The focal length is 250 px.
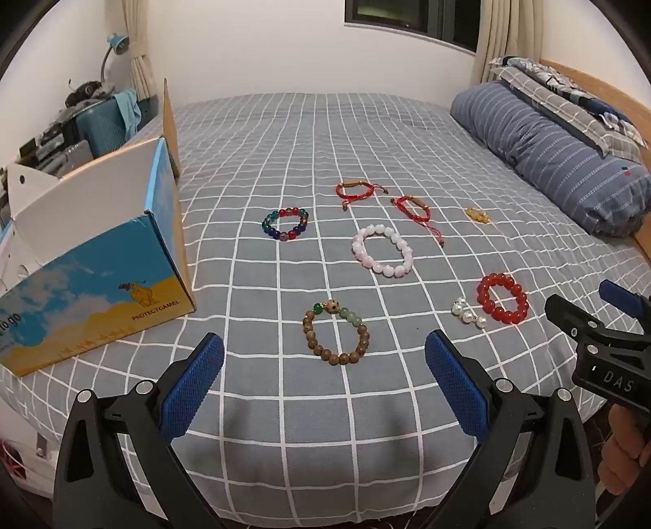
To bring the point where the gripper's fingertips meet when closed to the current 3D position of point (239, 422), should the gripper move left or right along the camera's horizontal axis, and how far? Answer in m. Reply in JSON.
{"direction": "left", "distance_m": 0.061}

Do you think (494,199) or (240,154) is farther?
(240,154)

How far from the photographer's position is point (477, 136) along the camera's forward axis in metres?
0.781

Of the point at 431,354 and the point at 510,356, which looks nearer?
the point at 431,354

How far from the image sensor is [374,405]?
16.1 cm

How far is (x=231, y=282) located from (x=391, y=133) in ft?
2.329

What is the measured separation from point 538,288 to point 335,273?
11.07 inches

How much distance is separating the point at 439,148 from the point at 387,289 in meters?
0.628

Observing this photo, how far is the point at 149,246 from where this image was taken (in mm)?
152

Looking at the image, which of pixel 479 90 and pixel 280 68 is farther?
pixel 280 68

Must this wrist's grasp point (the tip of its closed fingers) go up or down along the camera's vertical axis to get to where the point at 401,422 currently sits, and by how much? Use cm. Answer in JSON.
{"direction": "down", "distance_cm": 7.8}

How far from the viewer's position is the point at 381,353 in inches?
7.64

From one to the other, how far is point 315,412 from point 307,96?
3.791 ft

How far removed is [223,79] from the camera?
0.873 metres

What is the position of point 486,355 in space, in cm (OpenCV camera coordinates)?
(15.1, 8.2, 18.6)

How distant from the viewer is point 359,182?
1.312 feet

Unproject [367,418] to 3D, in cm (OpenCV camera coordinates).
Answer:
(3.1, 10.8, 15.4)

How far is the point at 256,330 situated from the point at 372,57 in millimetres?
1246

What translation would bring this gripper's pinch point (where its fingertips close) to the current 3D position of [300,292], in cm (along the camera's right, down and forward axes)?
(-2.3, -1.1, 11.0)

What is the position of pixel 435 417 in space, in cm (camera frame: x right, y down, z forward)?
(8.4, 11.3, 15.0)

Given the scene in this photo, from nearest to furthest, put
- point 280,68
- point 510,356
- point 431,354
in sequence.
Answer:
point 431,354 < point 510,356 < point 280,68

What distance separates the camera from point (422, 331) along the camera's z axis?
0.209 m

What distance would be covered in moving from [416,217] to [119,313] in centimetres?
36.8

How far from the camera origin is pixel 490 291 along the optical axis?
24.7cm

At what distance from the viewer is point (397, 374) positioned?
0.588 feet

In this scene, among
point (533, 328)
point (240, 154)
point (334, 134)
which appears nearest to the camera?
point (533, 328)

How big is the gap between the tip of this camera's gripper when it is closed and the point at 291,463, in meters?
0.100
